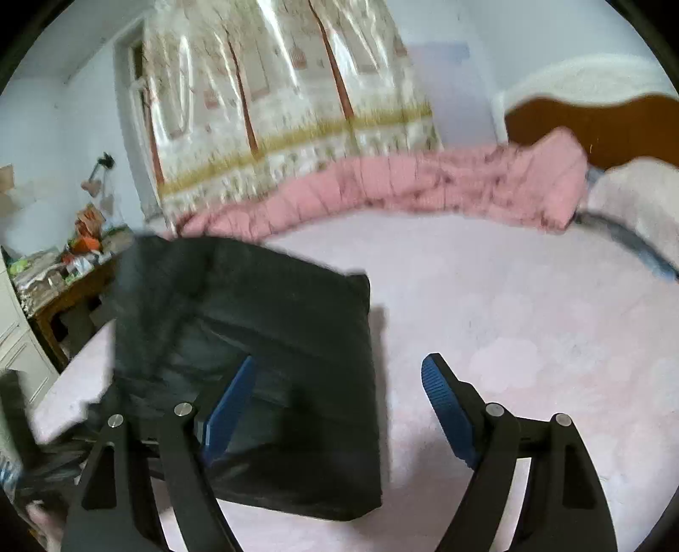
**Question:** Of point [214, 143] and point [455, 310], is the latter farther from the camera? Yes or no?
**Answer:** No

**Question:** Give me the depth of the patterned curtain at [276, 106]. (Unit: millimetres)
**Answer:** Around 996 mm

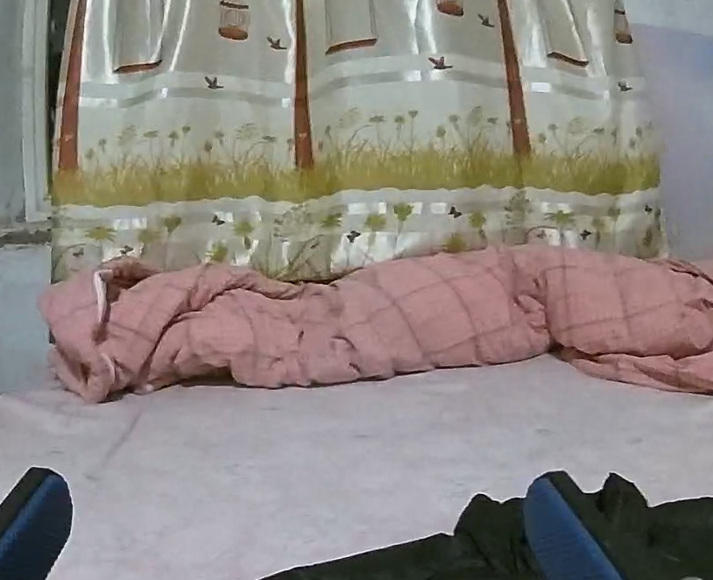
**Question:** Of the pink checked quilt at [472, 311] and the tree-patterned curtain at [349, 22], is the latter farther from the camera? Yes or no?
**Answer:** Yes

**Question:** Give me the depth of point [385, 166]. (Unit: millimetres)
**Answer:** Around 1144 mm

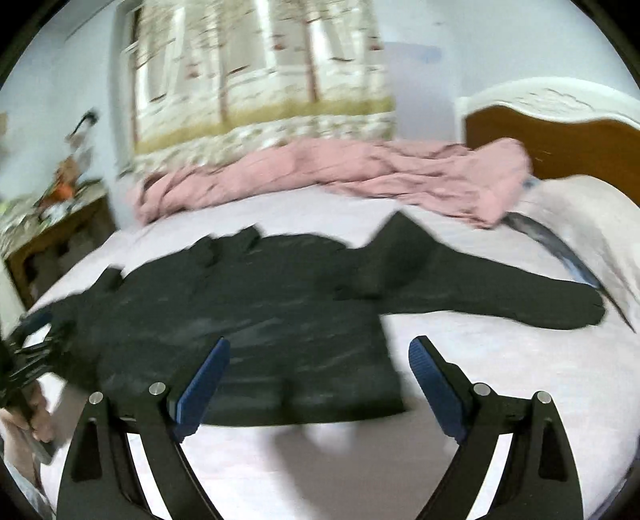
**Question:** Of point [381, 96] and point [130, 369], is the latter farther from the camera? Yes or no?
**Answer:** No

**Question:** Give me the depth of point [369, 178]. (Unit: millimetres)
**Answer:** Around 831 mm

